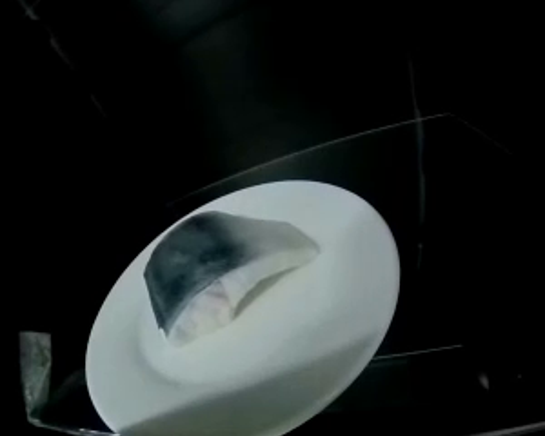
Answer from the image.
**Depth estimate for the surface at (200, 188), please.**
The surface at (200, 188) sits about 28 centimetres away.

**Is the surface at (231, 142) nearer the camera than the surface at (175, 309) is?**
no

**How far is the surface at (198, 238) from me, looking through this camera?**
Approximately 12 centimetres.

**Is the surface at (218, 120) further away from the camera than the surface at (35, 364)?**
yes

**How far is the surface at (175, 309) from the surface at (200, 188)?**
It's about 19 centimetres.

